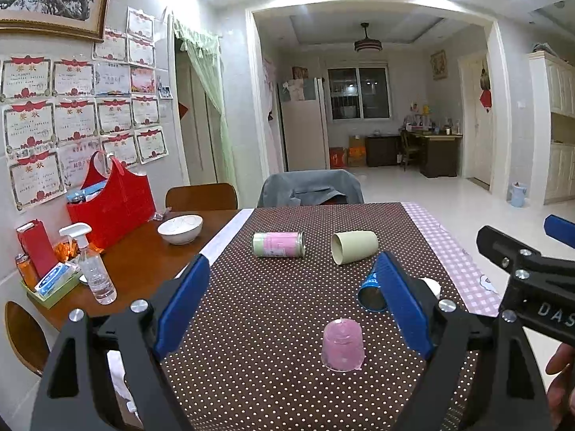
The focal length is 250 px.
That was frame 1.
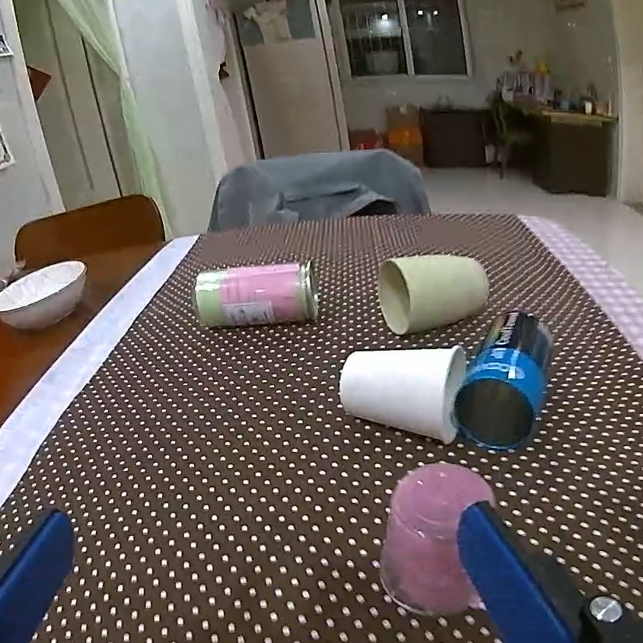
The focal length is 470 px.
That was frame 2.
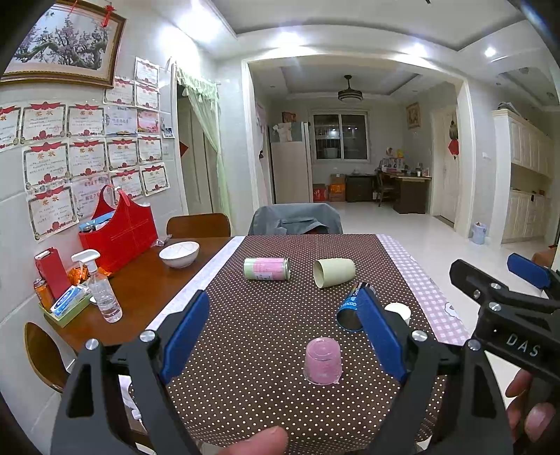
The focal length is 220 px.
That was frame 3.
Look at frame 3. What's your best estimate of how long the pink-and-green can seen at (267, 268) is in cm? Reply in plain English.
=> Approximately 13.4 cm.
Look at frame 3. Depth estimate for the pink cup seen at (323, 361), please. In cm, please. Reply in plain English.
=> Depth: 28.2 cm.
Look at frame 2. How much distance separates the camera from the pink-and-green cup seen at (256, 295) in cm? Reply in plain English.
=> Its depth is about 49.7 cm.
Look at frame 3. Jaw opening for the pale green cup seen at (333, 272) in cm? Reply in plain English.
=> I'd put it at 7.6 cm.
